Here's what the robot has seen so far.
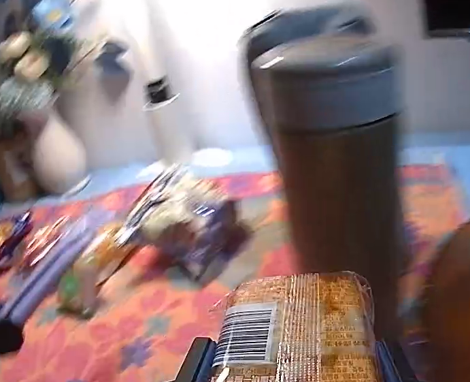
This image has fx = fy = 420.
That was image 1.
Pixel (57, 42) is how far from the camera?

21.7 inches

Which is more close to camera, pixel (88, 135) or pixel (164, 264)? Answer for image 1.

pixel (164, 264)

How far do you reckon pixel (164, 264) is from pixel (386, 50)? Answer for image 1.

12.0 inches

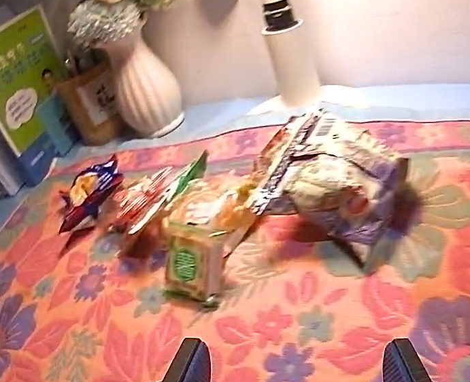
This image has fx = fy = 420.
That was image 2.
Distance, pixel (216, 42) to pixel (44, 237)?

13.3 inches

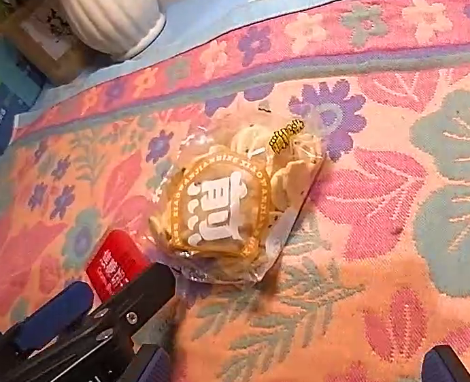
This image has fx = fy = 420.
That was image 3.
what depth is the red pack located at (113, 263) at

9.0 inches

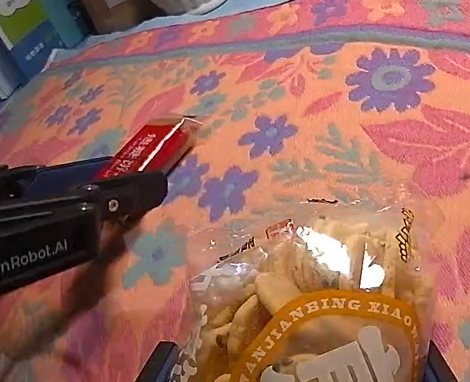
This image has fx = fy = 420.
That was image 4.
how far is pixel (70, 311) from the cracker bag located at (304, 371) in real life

5.1 inches

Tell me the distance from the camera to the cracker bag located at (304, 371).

3.1 inches

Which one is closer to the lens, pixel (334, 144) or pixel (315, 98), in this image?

pixel (334, 144)

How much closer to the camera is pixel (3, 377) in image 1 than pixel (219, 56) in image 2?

9.8 inches

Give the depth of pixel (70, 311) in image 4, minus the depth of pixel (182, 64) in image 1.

-16.5 inches

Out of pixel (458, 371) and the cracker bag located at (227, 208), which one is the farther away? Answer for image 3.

the cracker bag located at (227, 208)

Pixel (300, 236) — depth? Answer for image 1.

8.7 inches

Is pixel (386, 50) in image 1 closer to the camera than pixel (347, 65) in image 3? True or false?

true

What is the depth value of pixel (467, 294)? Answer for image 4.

4.5 inches

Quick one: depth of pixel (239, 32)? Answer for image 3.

11.0 inches

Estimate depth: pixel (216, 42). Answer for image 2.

22.0 inches

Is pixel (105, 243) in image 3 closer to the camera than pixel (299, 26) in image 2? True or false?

true

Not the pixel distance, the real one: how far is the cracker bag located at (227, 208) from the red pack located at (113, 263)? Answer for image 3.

3.5 inches

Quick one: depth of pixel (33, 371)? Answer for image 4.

6.2 inches

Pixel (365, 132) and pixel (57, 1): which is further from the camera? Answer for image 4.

pixel (57, 1)

